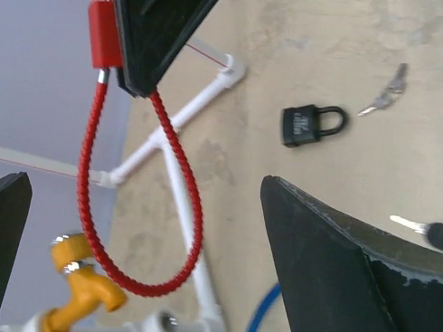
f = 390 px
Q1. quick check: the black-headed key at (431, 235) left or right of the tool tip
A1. right

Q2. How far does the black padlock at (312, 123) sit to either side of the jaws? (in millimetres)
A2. 209 mm right

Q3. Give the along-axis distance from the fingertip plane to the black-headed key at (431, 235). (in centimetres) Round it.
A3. 10 cm

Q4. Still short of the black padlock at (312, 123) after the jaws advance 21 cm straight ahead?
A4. yes

